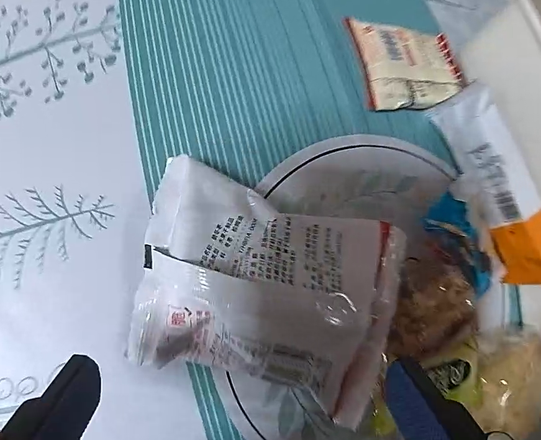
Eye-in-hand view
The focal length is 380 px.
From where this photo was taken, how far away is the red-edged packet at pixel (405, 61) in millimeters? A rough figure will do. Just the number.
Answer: 219
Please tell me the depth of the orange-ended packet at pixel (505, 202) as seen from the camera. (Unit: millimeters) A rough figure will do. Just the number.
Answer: 198
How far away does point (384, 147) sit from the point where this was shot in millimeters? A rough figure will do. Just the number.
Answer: 219
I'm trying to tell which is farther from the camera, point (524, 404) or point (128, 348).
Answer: point (524, 404)
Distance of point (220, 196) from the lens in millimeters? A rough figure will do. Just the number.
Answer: 155
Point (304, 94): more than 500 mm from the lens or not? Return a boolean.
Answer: false
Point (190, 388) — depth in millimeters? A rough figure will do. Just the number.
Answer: 166
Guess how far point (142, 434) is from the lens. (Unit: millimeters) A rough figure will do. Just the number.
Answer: 155
